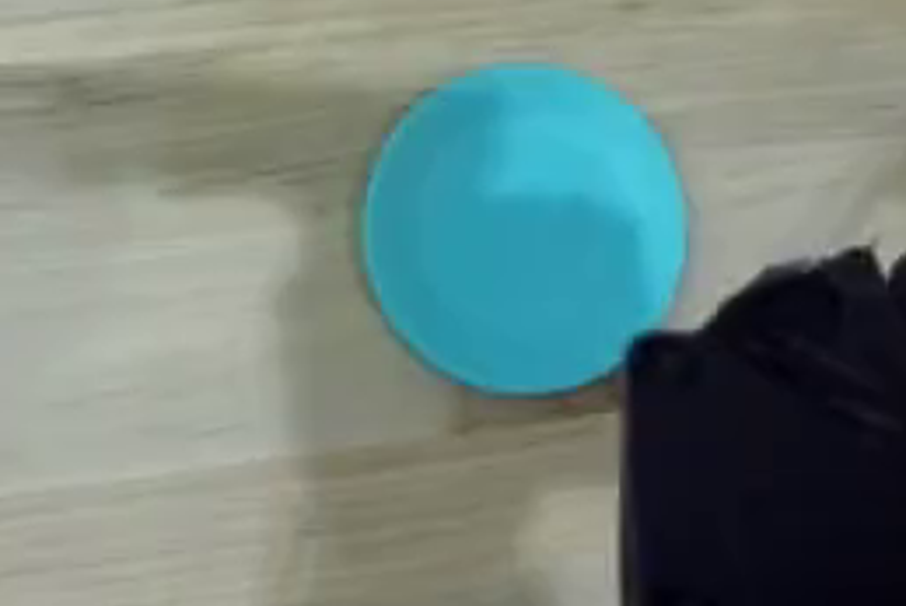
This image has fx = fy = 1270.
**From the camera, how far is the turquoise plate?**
45.0cm

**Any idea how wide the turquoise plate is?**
11.7cm

